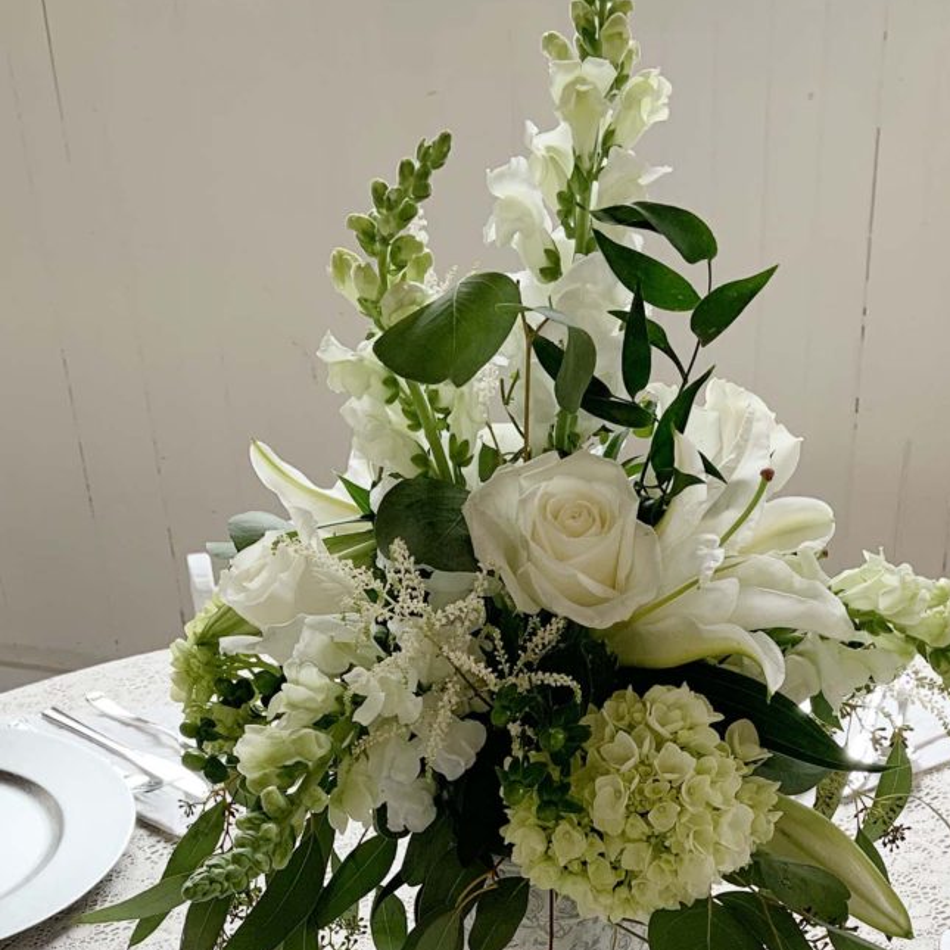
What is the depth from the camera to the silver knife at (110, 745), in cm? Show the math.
Edge pixels: (51, 708), (207, 797)
Real span across the view ≈ 15.0 cm
Span in pixels = √((207 − 51)² + (797 − 708)²) = 180 px
Focal length ≈ 1510 px
Depth = focal length × real span / span in pixels = 1510 × 15.0 / 180 = 125.8 cm
